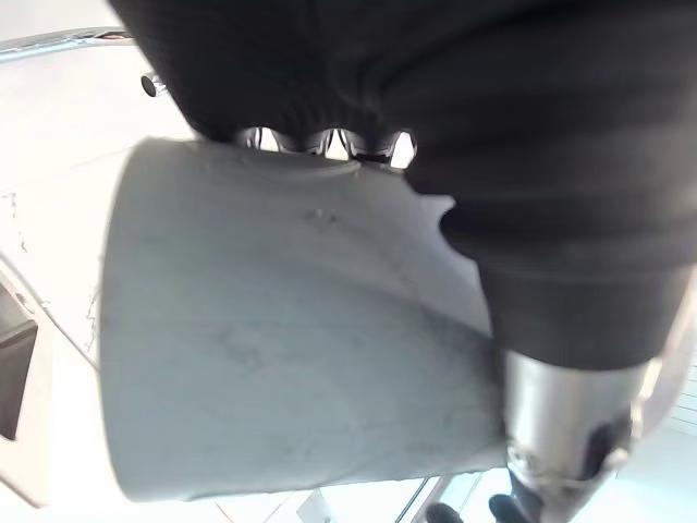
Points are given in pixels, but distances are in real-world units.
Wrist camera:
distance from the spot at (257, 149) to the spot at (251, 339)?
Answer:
About 5 cm.
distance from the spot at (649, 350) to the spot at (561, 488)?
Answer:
About 4 cm.
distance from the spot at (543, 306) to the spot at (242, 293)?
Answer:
About 6 cm.
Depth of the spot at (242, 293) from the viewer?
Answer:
About 7 cm.
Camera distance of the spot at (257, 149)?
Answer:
About 8 cm.
